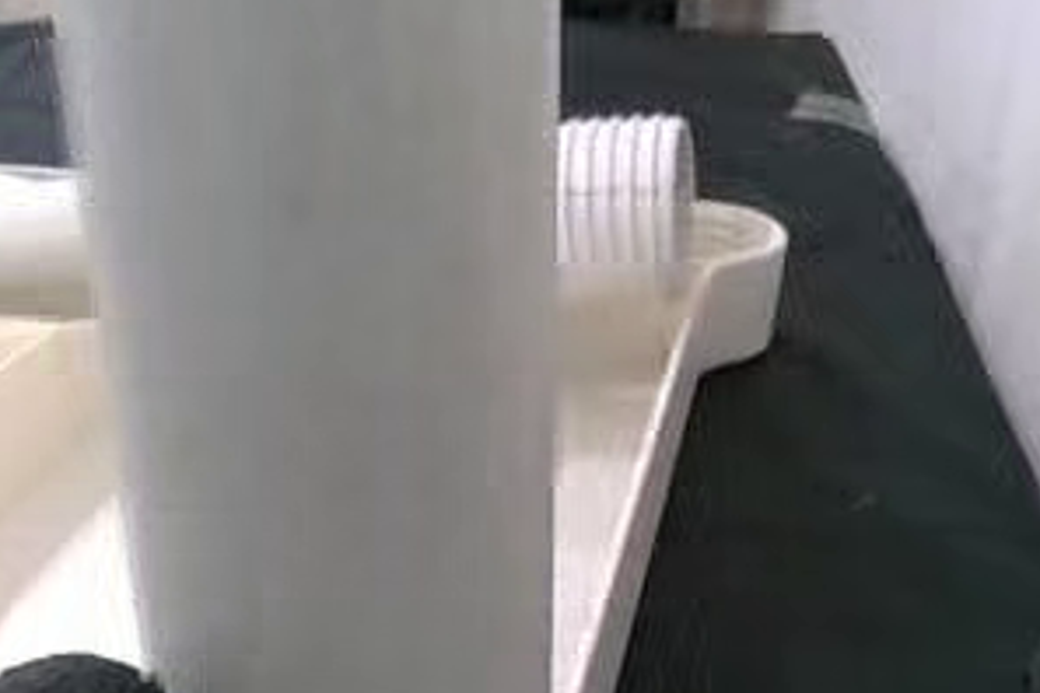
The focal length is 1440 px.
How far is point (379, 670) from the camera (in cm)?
9.9
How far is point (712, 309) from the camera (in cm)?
43.7
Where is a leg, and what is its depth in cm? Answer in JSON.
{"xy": [330, 404], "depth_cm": 9.0}
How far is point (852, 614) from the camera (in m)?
0.35
